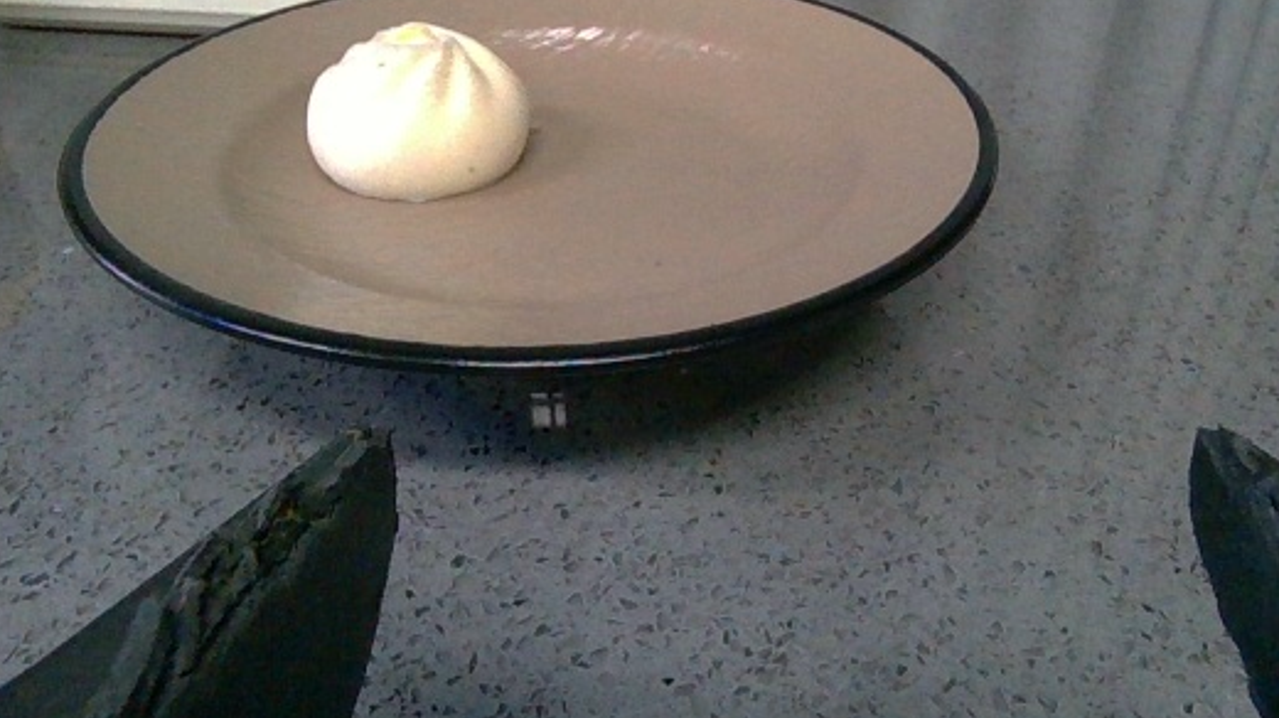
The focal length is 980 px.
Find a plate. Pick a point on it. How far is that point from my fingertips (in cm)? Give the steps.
Where the fingertips would meet: at (768, 456), depth ≈ 10.0 cm
Plate: at (748, 161), depth ≈ 28.0 cm
Ahead = object depth - fingertip depth = 28.0 - 10.0 = 18.0 cm
Right of the fingertips ≈ 0.8 cm
Down from the fingertips ≈ -4.4 cm
Distance = √(ahead² + right² + down²) = √(18.0² + 0.8² + (-4.4)²) = 18.5 cm
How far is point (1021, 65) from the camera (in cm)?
42.1
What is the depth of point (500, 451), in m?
0.209
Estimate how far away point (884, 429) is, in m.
0.217
